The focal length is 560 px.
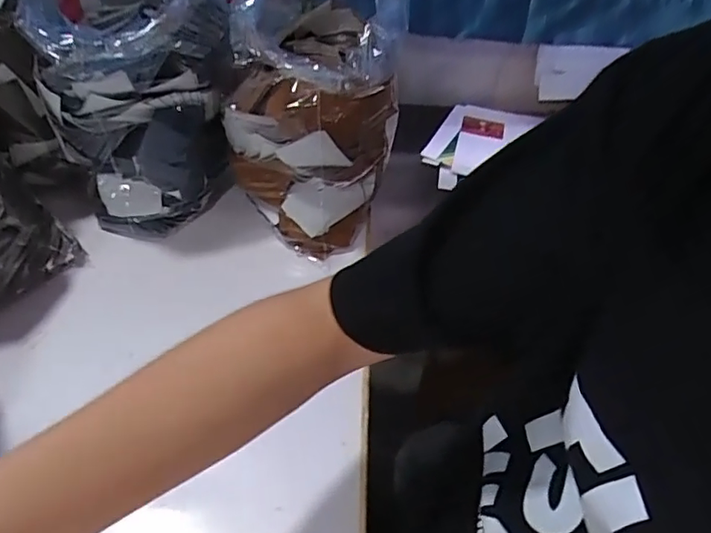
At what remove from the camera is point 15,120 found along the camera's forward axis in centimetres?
57.0

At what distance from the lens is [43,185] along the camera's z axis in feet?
2.102

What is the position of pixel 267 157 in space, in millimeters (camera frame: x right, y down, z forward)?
(-91, -111, 564)

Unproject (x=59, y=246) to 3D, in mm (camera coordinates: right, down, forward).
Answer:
(-323, -22, 581)

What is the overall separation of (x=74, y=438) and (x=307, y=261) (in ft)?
1.272

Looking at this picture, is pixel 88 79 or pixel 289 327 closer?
pixel 289 327

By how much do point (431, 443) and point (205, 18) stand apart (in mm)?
456

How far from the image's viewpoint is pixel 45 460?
0.230 m

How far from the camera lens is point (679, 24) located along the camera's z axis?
1.472m

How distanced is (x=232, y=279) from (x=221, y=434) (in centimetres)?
33.6

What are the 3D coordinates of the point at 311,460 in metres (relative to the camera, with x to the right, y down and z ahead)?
(-0.037, 0.161, 0.453)

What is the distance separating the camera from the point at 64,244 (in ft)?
1.919

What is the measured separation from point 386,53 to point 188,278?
310 mm

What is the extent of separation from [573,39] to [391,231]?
74.3 cm

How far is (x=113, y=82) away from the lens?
481 millimetres

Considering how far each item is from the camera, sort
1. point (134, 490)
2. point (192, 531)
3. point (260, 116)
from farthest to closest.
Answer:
point (260, 116)
point (192, 531)
point (134, 490)

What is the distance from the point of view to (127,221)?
0.609 metres

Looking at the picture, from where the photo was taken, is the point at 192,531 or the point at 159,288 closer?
the point at 192,531

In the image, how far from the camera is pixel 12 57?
0.532m

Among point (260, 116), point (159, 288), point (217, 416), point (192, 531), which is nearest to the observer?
point (217, 416)

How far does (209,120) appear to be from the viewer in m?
0.592

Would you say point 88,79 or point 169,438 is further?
point 88,79

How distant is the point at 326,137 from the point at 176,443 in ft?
1.118
